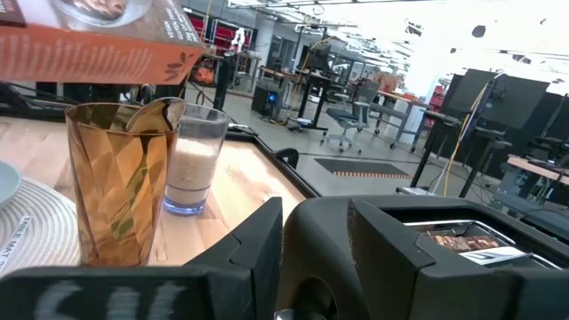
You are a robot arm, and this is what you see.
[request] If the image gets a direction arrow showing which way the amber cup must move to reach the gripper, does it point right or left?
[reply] Right
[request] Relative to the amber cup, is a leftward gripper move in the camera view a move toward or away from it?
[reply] Toward
